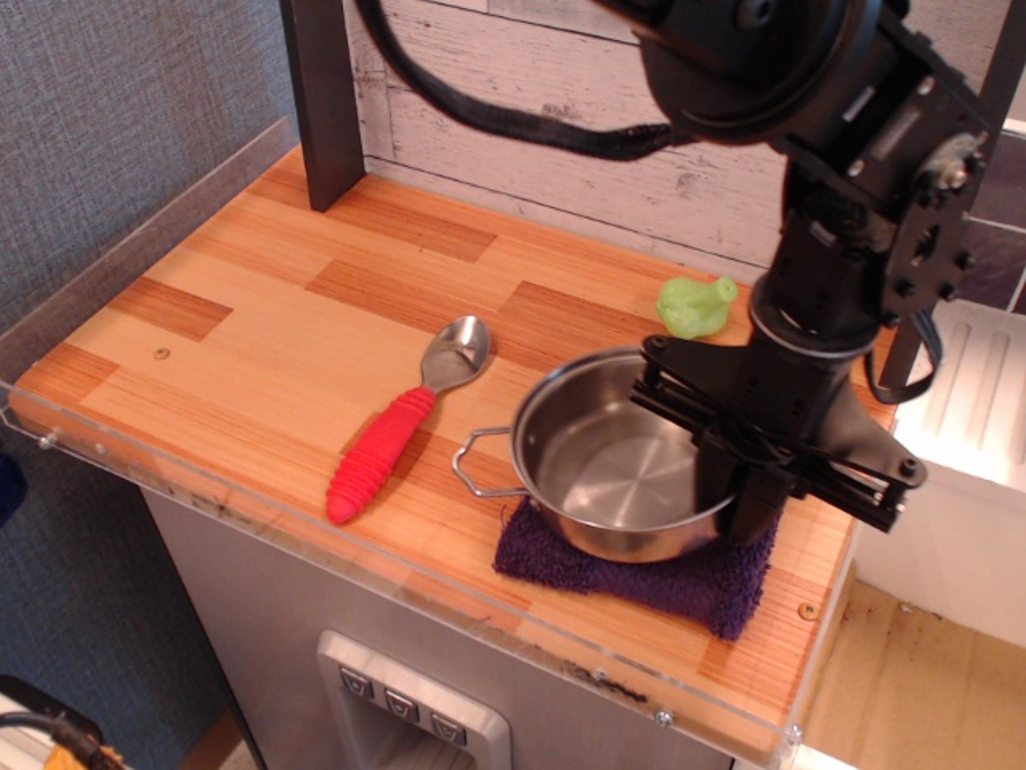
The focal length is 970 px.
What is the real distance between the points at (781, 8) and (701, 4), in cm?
2.1
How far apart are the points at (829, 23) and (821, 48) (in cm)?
0.5
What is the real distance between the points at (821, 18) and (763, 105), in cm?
1.8
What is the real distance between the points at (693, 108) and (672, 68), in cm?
1.1
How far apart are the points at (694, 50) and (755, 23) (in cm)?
1.4
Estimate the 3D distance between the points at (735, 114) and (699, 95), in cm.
0.9
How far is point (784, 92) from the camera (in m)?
0.180
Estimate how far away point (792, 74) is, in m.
0.179
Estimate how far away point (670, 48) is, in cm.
18.2
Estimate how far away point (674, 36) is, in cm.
16.1
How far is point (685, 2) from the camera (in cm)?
16.0
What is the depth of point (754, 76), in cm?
17.9
